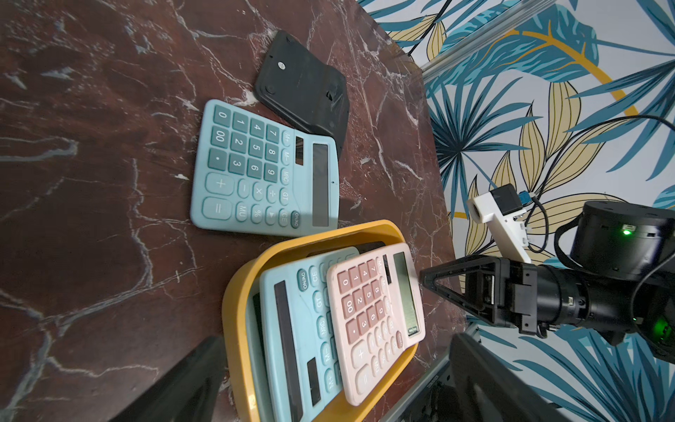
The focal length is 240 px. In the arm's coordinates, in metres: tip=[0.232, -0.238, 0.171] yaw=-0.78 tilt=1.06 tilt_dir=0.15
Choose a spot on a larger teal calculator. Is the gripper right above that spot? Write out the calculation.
Larger teal calculator: at (301, 352)
Spot straight below the gripper: (232, 323)
Offset right in the image: about 0.061 m
Offset up in the image: about -0.026 m
Image right, in the arm's axes = (cos(yaw), sin(yaw)) = (cos(-0.78), sin(-0.78)) = (0.711, -0.703)
Image up, in the arm's axes = (-sin(yaw), cos(yaw)) = (0.703, 0.711)
Move = offset right * image right + offset up * image up = 0.061 * (0.711, -0.703) + (-0.026) * (0.703, 0.711) = (0.025, -0.061) m
Target = tip + move = (0.232, -0.238) + (0.025, -0.061) = (0.257, -0.299) m
Length of the move = sqrt(0.025^2 + (-0.061)^2) = 0.066 m
Lined up (within 0.02 m)? 0.066 >= 0.02, so no
